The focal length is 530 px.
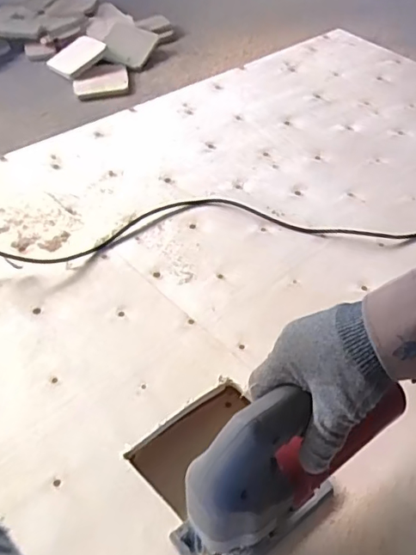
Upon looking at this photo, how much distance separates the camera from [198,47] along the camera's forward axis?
5.103 ft

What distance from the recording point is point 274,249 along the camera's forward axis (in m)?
0.794

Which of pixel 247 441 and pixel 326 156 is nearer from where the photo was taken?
pixel 247 441

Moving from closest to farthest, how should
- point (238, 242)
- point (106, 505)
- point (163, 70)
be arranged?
point (106, 505), point (238, 242), point (163, 70)

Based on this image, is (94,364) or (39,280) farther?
(39,280)

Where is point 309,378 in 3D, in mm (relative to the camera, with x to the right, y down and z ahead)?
(75, 73, 375)

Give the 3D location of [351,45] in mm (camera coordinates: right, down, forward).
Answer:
(342, -543, 1224)

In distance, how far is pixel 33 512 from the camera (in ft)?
1.802

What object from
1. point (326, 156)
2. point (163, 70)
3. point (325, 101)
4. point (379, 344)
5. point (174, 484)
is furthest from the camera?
point (163, 70)

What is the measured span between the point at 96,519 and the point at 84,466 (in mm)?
58

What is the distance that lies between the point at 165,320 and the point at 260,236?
0.686ft

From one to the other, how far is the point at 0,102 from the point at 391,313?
139.7 cm

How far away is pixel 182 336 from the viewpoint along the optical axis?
69.3 centimetres

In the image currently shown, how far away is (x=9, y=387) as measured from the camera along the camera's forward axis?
65.7cm

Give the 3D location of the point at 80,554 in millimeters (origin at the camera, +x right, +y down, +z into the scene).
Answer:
(-116, 260, 516)

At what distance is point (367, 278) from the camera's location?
0.743 meters

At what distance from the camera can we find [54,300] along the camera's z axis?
0.753m

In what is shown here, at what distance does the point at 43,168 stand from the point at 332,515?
2.403ft

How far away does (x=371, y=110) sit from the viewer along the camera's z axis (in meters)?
1.052

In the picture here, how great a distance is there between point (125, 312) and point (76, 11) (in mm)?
1410

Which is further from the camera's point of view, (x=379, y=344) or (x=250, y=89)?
(x=250, y=89)

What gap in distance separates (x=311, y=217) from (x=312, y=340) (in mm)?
483

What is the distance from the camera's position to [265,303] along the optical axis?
2.384ft
